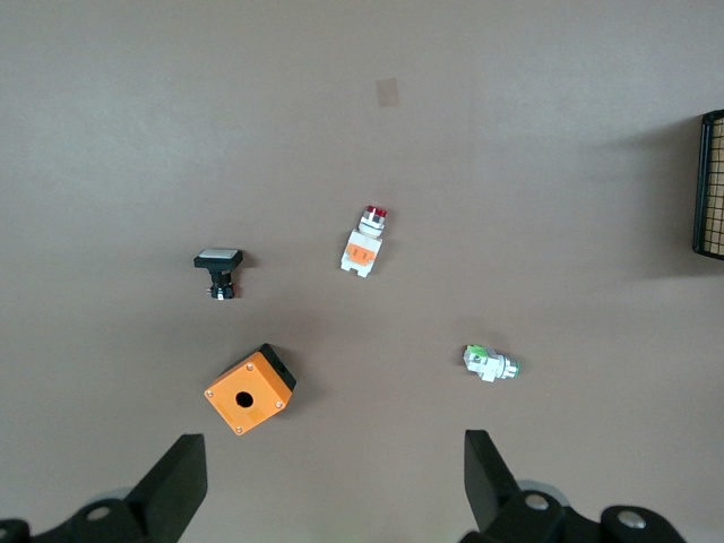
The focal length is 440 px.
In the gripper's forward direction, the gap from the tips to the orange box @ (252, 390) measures 352 millimetres.
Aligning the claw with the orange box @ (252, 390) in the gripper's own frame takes 125 millimetres left and 106 millimetres down.
